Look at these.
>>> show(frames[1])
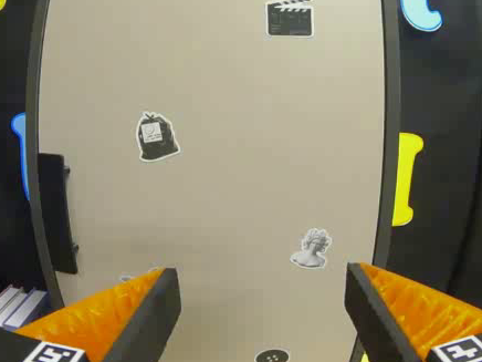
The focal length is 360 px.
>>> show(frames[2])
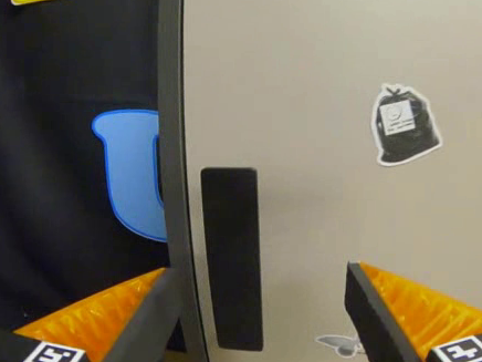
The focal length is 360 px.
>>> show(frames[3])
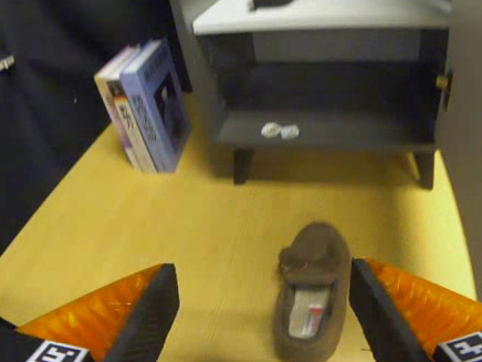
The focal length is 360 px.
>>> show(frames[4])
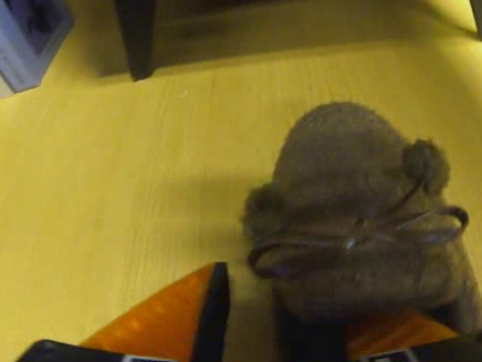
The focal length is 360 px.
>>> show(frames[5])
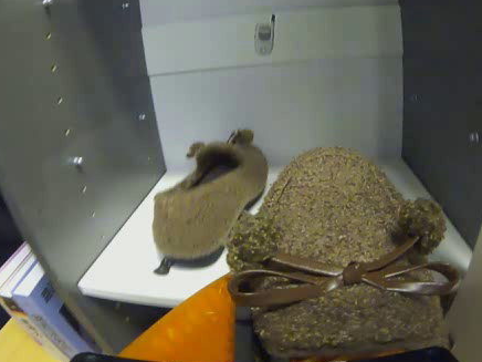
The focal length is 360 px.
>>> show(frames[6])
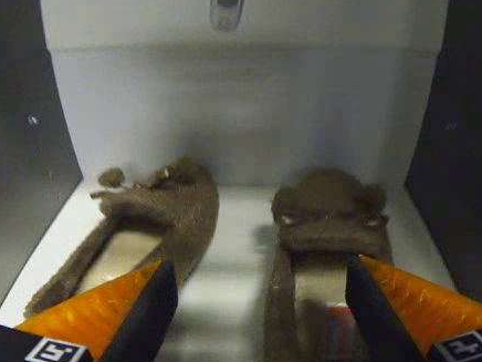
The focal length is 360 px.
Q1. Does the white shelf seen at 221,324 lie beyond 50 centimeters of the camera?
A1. No

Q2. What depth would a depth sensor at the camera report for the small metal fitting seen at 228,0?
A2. Around 23.9 centimeters

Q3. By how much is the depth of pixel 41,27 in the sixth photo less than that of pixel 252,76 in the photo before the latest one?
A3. 19.6 centimeters

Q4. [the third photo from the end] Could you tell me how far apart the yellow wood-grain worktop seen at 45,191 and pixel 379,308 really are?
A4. Around 23.8 centimeters

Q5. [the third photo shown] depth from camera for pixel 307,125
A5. Around 53.4 centimeters

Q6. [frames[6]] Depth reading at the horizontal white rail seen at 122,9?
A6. Around 24.6 centimeters

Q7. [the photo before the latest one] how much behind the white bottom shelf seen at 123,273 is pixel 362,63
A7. Around 10.5 centimeters

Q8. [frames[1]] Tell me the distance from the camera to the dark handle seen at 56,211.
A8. Around 32.5 centimeters

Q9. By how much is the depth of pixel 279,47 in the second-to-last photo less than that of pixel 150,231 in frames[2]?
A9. 24.3 centimeters

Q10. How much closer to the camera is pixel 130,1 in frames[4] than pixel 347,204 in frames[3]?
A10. 30.7 centimeters

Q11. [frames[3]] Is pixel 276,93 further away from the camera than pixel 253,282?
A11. Yes

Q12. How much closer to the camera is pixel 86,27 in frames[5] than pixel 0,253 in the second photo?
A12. 34.1 centimeters

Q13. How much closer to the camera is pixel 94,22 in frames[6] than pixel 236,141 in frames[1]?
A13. 6.9 centimeters

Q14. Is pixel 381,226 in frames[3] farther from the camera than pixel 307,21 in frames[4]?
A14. Yes

